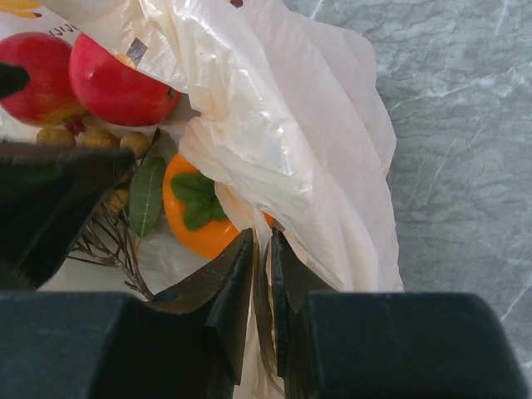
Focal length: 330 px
toward the red apple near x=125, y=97, the camera-relative depth direction for the bag near x=285, y=124: farther
compared to the red apple, the bag near x=285, y=124 is more to the right in this shot.
